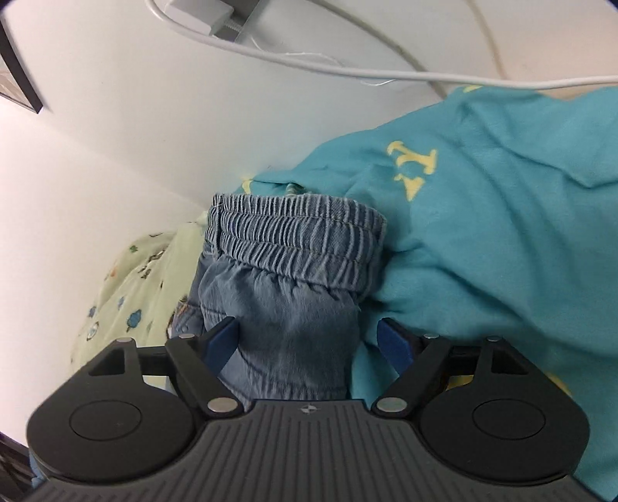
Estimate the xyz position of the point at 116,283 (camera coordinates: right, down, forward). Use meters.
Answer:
(-0.625, 0.103, 0.772)

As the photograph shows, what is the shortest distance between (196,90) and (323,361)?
38.8 cm

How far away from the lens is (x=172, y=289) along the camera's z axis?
40.1 centimetres

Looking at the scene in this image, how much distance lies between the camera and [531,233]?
0.095 m

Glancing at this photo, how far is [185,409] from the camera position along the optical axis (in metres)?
0.052

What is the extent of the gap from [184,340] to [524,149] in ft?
0.559

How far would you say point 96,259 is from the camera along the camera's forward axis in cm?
86.7

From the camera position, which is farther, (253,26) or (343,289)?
(253,26)

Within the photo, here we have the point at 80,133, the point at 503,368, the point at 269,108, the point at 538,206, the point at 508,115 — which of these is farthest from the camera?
the point at 80,133

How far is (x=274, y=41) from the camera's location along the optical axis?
22.0 centimetres

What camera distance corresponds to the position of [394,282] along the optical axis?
0.146 m

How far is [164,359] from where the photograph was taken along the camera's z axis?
0.079 m

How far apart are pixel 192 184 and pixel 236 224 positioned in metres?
0.728

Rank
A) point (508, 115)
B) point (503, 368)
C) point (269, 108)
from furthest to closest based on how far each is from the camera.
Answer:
1. point (269, 108)
2. point (508, 115)
3. point (503, 368)

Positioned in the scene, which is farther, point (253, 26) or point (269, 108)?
point (269, 108)

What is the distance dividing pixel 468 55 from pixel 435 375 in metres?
0.224

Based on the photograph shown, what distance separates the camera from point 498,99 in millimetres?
127

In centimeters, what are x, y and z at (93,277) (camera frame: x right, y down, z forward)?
(-81.7, 9.9, 85.9)

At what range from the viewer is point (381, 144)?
0.198 meters

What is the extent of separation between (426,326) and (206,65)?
353 mm

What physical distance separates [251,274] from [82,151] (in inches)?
45.29

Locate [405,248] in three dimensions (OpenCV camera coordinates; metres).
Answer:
(0.051, -0.001, 0.150)

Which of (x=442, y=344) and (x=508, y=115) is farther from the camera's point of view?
(x=508, y=115)
